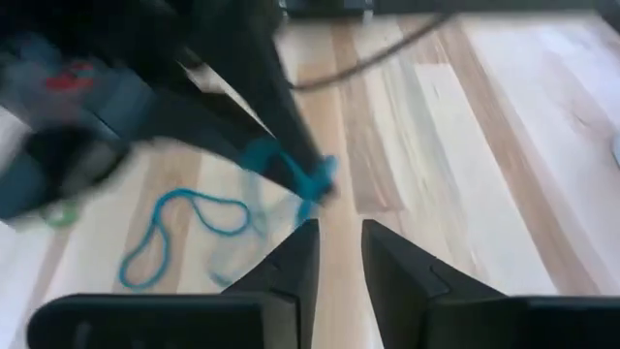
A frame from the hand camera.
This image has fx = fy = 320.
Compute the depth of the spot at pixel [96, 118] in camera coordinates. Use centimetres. 10.5 centimetres
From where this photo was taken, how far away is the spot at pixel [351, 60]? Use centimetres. 35.9 centimetres
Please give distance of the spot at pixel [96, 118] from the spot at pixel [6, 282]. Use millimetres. 206 millimetres
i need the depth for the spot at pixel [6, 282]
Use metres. 0.220 metres
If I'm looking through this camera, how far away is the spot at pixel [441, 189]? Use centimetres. 26.2 centimetres
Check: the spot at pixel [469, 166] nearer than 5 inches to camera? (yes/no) no
